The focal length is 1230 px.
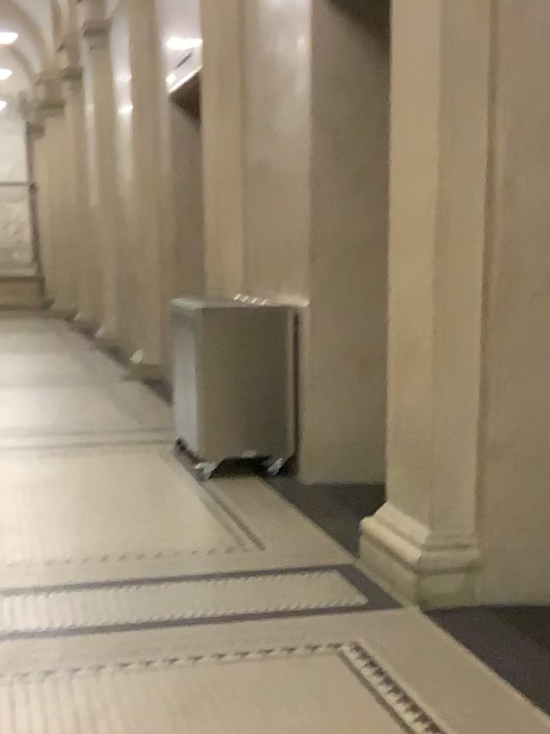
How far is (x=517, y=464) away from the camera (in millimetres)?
4528

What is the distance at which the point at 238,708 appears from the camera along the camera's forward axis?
11.6 ft

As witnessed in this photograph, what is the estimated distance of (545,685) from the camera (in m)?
3.71

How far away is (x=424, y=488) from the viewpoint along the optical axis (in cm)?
464

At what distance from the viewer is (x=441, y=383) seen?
180 inches

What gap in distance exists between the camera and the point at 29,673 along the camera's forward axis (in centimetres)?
386

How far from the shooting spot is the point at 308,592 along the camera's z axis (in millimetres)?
4697

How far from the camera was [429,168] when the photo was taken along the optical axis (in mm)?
4521

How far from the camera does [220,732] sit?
3357mm
